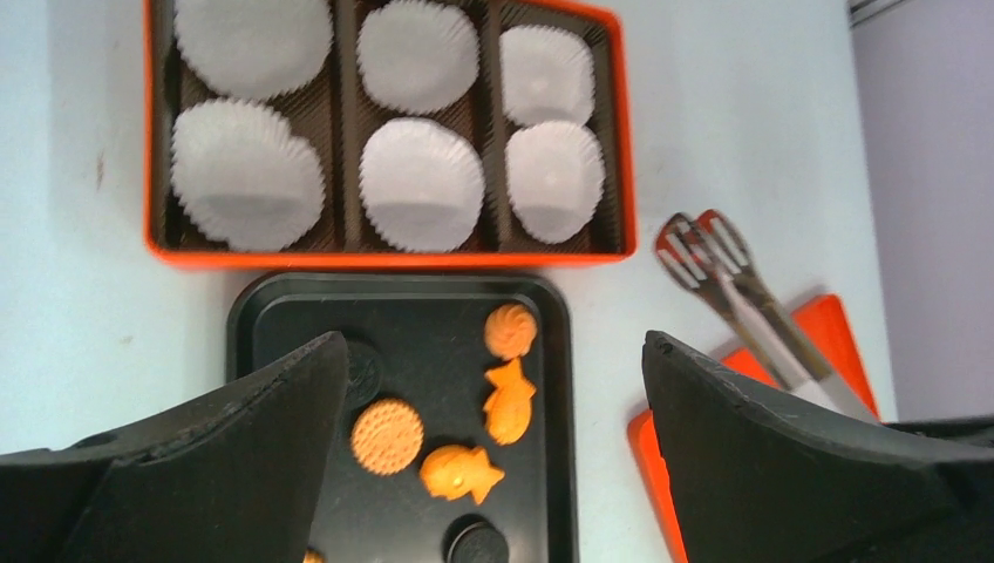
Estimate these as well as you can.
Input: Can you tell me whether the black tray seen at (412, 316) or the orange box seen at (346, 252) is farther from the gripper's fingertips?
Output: the black tray
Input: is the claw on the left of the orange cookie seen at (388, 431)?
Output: no
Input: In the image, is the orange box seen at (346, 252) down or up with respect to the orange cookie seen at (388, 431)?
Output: up
